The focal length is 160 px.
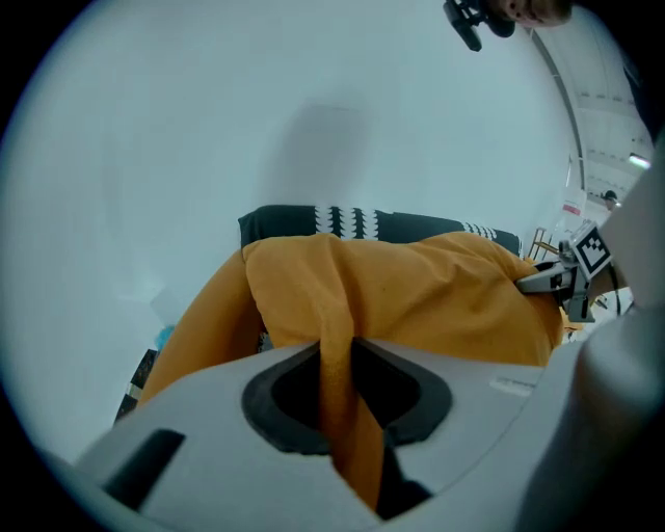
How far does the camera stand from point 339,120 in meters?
0.34

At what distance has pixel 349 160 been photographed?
0.40 m

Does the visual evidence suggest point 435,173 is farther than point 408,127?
Yes

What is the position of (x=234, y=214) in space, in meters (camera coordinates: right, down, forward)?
(-0.286, -0.129, 0.390)

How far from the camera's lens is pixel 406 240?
458 millimetres

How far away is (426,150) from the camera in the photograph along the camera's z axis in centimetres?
41.6

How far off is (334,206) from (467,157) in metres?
0.58

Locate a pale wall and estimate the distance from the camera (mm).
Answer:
[261, 126], 309 mm

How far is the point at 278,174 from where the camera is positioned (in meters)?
0.38

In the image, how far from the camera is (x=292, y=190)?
0.40 meters

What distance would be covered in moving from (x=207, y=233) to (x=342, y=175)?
17.07 inches

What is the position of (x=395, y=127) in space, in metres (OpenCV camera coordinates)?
(0.180, -0.400, 0.370)

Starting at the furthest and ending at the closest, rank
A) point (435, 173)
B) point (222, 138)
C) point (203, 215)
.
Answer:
point (435, 173) → point (203, 215) → point (222, 138)

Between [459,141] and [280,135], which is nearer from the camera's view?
[280,135]

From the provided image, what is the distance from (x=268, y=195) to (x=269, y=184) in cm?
3.1

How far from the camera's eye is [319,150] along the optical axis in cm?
37.0

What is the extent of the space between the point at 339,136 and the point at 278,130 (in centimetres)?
16.1

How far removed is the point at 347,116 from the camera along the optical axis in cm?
33.9
